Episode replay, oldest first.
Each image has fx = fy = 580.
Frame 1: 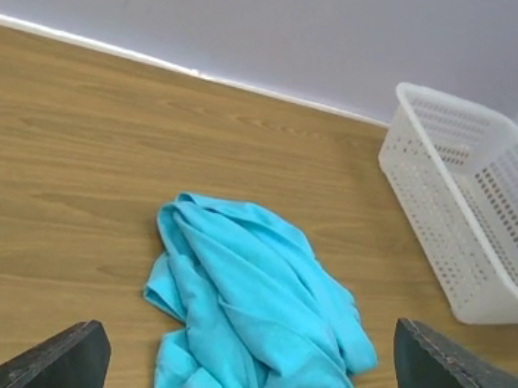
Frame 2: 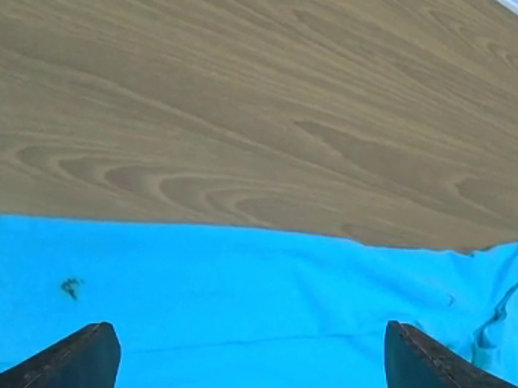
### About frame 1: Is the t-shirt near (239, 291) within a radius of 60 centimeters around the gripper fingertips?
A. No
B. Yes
B

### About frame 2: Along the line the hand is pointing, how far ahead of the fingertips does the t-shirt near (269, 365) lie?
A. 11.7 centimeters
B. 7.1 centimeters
A

